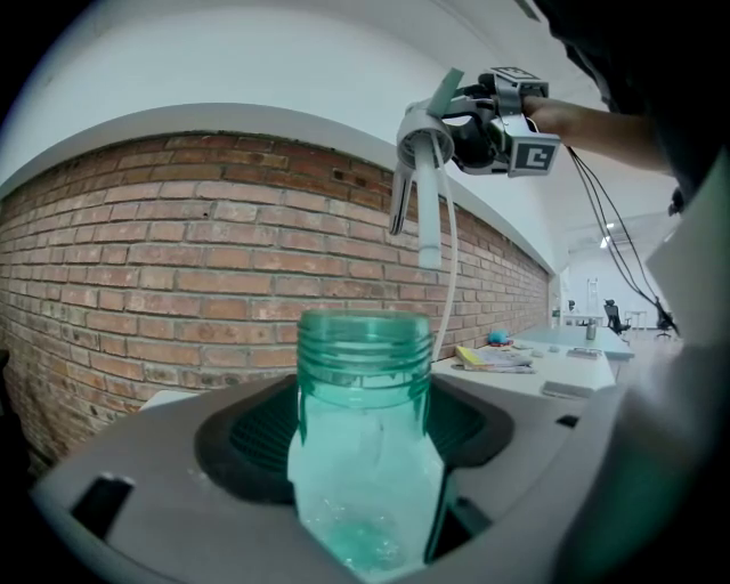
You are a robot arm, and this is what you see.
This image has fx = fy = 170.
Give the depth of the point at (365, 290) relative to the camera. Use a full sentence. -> From the viewpoint of this photo, the point at (365, 290) is 49.6 centimeters away.
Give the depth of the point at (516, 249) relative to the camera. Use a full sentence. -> From the viewpoint of this photo, the point at (516, 249) is 109.3 centimeters away.
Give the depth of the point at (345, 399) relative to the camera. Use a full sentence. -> From the viewpoint of this photo, the point at (345, 399) is 6.4 centimeters away.
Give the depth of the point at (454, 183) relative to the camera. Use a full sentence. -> From the viewpoint of this photo, the point at (454, 183) is 52.4 centimeters away.
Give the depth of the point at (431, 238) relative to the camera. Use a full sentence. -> From the viewpoint of this photo, the point at (431, 238) is 15.6 centimeters away.
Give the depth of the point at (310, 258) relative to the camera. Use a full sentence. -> From the viewpoint of this photo, the point at (310, 258) is 43.1 centimeters away.
